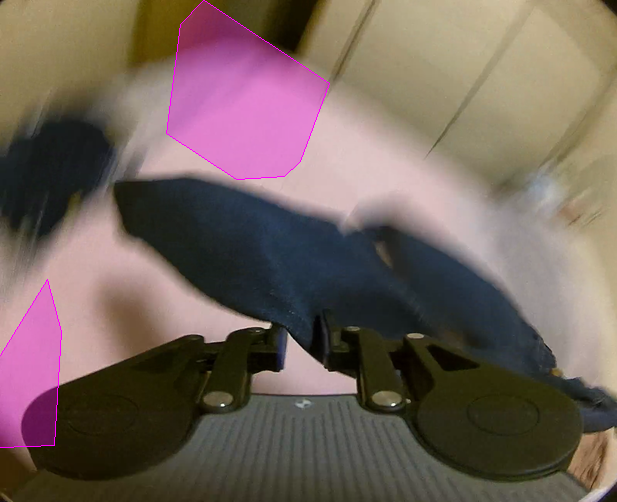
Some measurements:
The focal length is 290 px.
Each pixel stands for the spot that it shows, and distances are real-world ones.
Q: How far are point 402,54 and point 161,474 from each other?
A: Around 201.5cm, point to point.
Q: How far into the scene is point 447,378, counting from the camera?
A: Close to 6.7cm.
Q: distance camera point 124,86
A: It's roughly 68.5cm from the lens.
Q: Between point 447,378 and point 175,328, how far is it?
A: Roughly 41.1cm in a straight line.
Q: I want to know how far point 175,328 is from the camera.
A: Somewhere near 39.6cm.
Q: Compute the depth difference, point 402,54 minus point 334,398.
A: 136.8cm more distance.
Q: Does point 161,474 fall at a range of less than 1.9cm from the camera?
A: No
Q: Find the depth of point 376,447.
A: I'd estimate 4.7cm.
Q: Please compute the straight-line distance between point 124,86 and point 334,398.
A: Estimated: 104.2cm.
